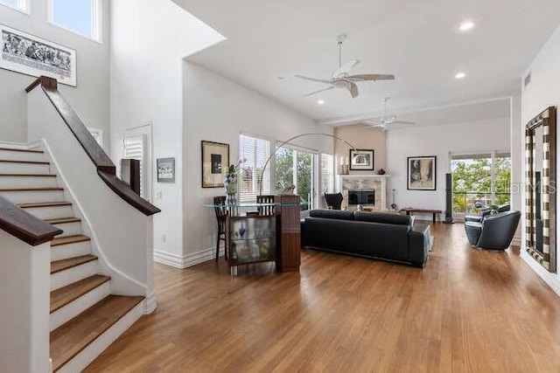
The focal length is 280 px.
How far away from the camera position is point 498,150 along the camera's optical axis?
8305 mm

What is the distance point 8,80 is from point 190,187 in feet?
11.2

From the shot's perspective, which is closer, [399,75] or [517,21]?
[517,21]

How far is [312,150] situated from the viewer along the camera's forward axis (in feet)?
26.9

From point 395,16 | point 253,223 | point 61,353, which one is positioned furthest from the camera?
point 253,223

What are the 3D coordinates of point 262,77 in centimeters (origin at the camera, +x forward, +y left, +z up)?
(513, 31, 198)

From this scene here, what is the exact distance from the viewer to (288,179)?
7.29 m

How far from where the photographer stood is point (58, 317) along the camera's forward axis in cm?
214

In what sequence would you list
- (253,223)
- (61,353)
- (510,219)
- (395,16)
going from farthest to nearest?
(510,219)
(253,223)
(395,16)
(61,353)

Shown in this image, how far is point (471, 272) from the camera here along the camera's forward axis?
13.3ft

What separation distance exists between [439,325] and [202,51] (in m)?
4.42

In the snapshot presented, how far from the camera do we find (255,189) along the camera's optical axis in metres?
6.03

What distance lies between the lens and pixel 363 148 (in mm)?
9812

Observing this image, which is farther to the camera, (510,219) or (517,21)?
(510,219)

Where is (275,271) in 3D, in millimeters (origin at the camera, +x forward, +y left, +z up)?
(4125, 70, -1236)

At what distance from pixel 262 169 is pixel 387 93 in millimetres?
3101

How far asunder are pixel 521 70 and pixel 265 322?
5.61 m

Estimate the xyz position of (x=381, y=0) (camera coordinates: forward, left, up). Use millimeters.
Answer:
(2979, -1072, 1960)

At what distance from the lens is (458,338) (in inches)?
91.9

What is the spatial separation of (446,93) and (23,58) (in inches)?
310

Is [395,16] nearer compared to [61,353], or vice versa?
[61,353]

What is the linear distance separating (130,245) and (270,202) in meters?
2.00

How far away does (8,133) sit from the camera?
455 centimetres
